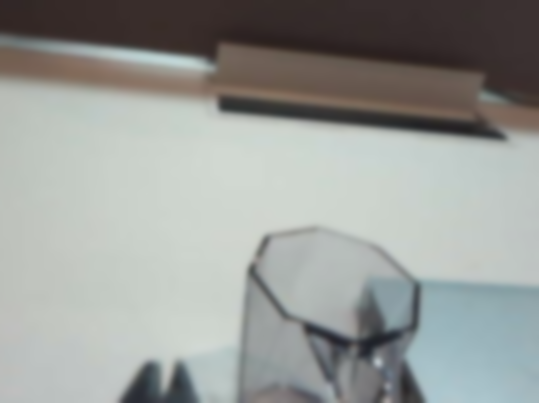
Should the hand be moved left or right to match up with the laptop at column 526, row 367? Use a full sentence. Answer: Horizontally, the laptop at column 526, row 367 is offset from the gripper to the right.
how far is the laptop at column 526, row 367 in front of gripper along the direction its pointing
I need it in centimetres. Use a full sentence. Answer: The axial distance from the jaws to the laptop at column 526, row 367 is 18.9 centimeters.
